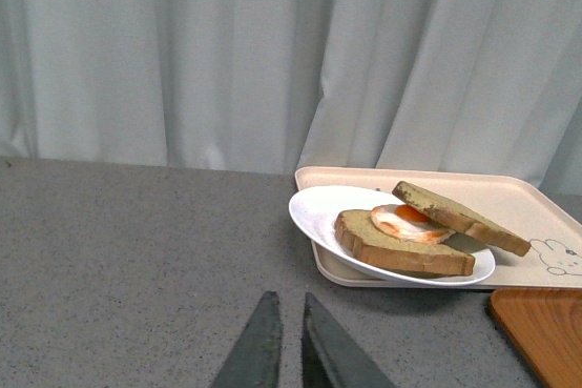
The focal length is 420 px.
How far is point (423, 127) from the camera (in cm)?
62.7
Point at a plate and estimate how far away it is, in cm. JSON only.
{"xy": [314, 207], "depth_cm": 53.0}
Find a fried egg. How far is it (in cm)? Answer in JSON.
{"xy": [400, 221], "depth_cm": 46.0}
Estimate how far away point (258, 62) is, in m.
0.568
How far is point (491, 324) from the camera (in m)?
0.416
